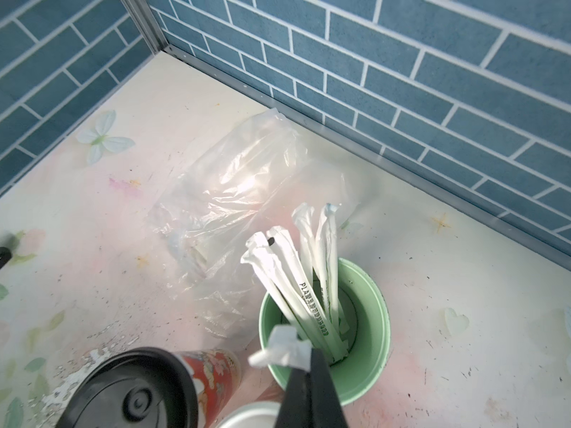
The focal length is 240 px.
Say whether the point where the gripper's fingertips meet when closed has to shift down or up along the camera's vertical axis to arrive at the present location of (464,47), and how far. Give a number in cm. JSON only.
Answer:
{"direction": "up", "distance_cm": 21.3}

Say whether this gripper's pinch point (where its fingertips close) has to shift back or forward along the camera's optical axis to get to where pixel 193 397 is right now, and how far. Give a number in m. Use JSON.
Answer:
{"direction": "forward", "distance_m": 0.076}

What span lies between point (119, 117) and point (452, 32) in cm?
55.4

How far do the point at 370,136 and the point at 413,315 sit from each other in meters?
0.279

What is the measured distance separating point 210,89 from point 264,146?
0.225 m

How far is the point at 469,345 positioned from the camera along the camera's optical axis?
0.990ft

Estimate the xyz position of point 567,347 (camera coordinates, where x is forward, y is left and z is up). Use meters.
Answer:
(0.288, -0.380, -0.167)

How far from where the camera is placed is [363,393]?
167mm

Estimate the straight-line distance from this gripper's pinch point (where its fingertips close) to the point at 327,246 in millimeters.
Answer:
96

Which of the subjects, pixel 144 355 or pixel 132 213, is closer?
pixel 144 355

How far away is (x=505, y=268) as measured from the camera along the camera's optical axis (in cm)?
33.1

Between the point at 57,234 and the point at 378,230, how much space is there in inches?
20.37

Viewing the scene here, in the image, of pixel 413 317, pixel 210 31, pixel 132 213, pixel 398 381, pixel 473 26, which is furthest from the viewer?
pixel 210 31

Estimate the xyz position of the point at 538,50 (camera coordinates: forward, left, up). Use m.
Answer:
(0.204, -0.228, 0.138)

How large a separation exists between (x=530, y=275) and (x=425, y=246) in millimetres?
153

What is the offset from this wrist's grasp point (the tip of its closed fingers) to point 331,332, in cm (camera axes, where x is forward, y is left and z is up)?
(15.9, -4.1, -6.6)

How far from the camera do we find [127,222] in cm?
41.5

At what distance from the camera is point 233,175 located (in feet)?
1.271

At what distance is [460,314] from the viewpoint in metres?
0.316

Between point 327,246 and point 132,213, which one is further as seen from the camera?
point 132,213

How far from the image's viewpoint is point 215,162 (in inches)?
15.71

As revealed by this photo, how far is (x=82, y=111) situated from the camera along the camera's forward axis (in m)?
0.549

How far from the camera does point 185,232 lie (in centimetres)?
39.7

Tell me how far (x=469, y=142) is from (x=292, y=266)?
0.300 metres

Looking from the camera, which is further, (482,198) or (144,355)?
(482,198)

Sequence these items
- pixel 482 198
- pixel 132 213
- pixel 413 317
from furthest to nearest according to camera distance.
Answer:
pixel 132 213 > pixel 482 198 > pixel 413 317

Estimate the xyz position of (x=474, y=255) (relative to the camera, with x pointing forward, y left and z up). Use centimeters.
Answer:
(34.1, -28.6, -5.9)
